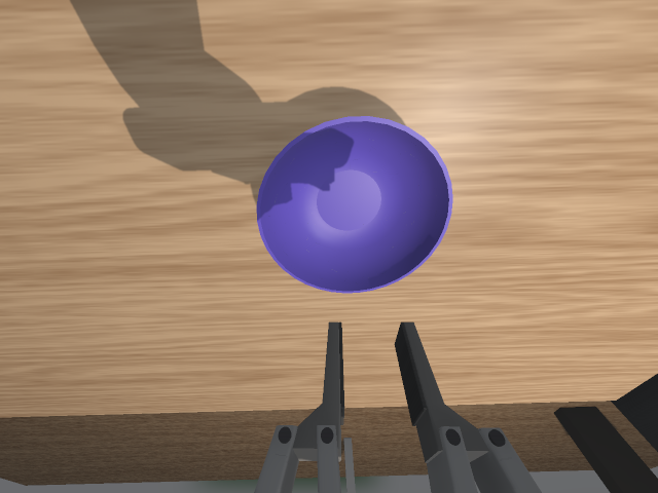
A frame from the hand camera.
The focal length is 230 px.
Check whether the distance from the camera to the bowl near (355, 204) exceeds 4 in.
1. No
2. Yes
2
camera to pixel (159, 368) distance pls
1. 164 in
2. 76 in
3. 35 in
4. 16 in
4
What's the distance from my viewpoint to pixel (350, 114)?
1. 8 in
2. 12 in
1
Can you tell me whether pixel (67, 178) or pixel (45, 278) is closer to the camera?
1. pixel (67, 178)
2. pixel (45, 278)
1
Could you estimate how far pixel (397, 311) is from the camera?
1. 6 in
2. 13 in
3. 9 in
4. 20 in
2
